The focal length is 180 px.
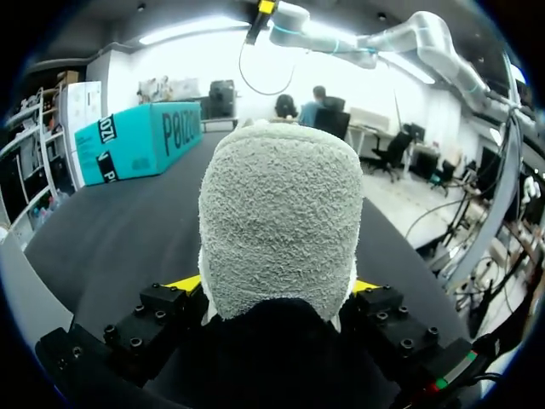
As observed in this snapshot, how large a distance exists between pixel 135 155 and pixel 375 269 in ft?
1.478

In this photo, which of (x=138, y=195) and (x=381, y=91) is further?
(x=381, y=91)

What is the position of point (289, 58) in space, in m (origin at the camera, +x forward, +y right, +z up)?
(2.284, 0.276, 2.615)

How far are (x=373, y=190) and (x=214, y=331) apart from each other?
260.7cm

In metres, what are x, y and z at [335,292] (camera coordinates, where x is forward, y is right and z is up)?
(0.066, 0.026, -0.035)

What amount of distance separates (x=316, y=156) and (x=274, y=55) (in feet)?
11.135

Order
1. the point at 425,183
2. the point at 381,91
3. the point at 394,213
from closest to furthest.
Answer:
the point at 394,213 → the point at 381,91 → the point at 425,183

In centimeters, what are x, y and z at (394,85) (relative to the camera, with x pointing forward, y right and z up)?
(250.0, 258.8, 266.2)

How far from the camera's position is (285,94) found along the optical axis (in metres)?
2.625

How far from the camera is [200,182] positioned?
294 mm

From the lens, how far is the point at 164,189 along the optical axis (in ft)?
0.883

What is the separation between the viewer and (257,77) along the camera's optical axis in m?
2.409

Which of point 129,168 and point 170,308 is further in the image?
point 129,168

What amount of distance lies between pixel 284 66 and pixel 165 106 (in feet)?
10.024

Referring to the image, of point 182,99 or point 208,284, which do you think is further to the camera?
point 182,99

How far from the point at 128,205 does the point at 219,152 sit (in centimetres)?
26.5

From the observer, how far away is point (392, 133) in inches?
119.01

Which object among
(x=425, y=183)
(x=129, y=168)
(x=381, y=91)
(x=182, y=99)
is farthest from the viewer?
(x=425, y=183)

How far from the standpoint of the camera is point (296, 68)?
2404 millimetres

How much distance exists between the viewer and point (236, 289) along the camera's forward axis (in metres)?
0.064

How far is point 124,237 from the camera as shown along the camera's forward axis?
16.0 centimetres

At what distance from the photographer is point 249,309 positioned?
0.064m

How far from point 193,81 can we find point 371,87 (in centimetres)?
329.1
